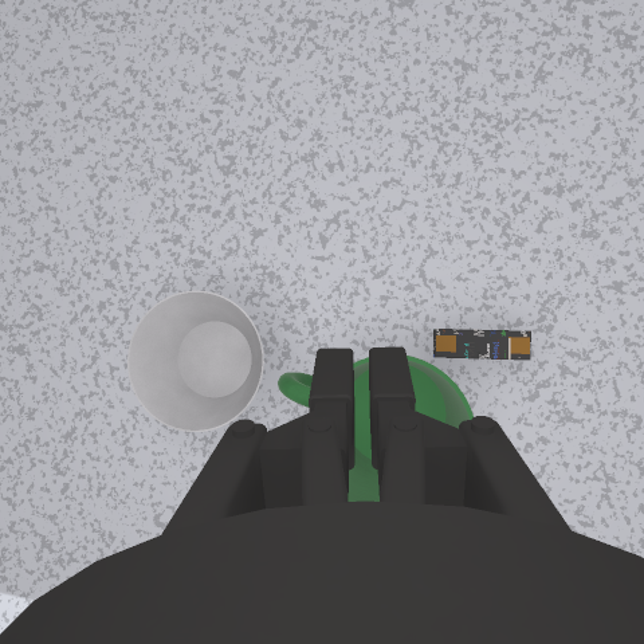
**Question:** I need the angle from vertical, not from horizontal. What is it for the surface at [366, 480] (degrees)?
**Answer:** 4

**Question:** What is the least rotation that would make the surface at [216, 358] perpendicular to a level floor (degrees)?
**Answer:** 90

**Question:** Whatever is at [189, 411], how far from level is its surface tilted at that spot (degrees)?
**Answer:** 64

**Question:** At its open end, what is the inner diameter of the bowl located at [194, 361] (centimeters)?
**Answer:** 8.2

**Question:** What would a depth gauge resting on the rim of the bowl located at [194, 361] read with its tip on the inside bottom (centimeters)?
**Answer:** 3.3

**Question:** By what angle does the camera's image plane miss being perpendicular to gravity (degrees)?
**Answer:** 9

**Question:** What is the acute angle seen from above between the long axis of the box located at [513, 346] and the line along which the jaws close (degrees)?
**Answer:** 3

